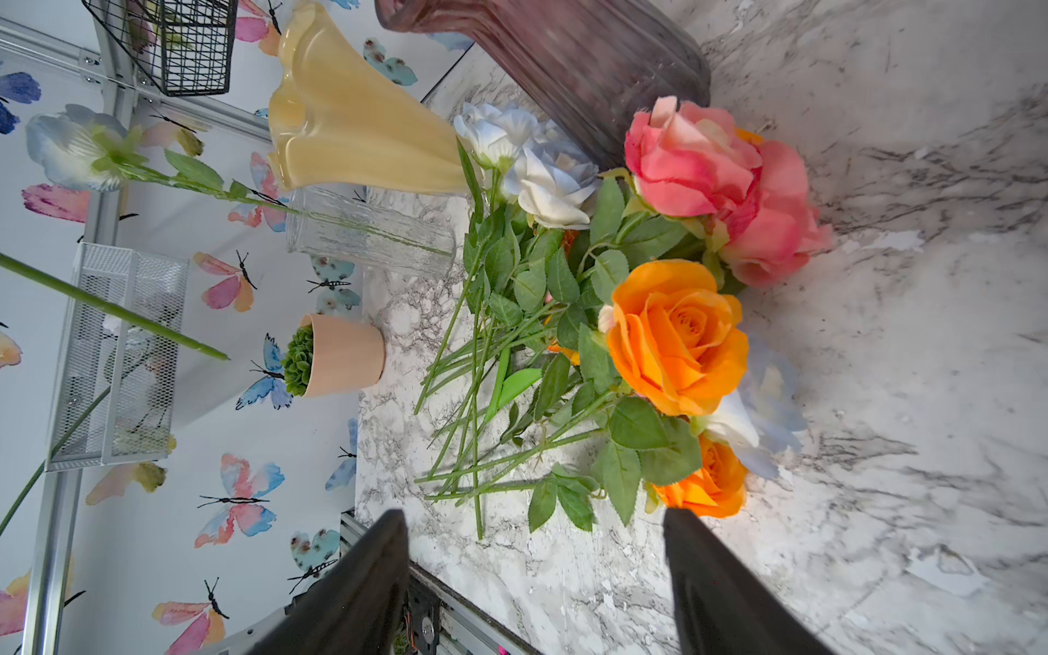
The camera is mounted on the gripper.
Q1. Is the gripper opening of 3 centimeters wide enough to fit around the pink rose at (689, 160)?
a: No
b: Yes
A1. a

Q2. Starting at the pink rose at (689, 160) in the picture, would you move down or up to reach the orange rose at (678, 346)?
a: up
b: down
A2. b

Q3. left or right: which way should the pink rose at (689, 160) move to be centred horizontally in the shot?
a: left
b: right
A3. a

